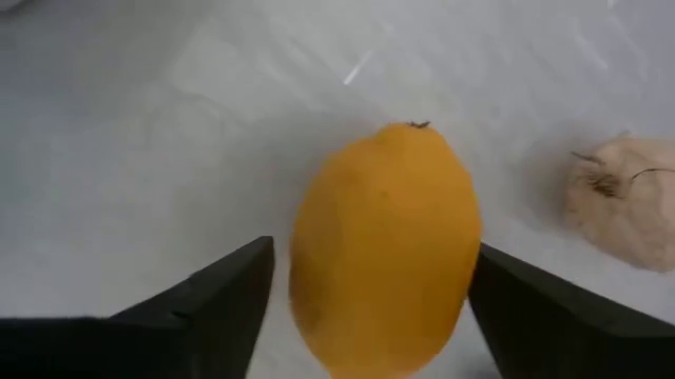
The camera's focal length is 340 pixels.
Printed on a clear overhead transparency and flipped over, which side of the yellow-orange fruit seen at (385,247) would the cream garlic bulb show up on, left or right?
Left
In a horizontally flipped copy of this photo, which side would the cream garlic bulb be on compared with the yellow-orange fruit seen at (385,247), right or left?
Left
